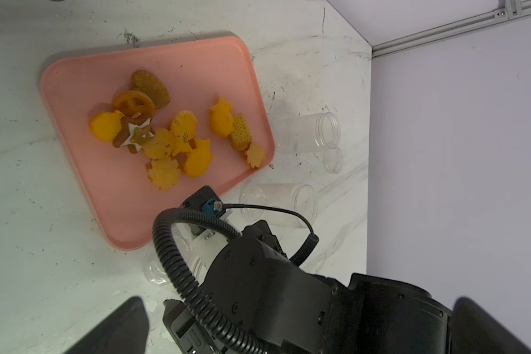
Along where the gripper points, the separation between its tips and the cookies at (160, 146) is 29.0 cm.
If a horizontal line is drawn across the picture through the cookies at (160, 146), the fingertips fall below it.
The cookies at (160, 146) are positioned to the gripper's left.
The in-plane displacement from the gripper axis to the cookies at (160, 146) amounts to 18.8 cm left and 9.4 cm down.
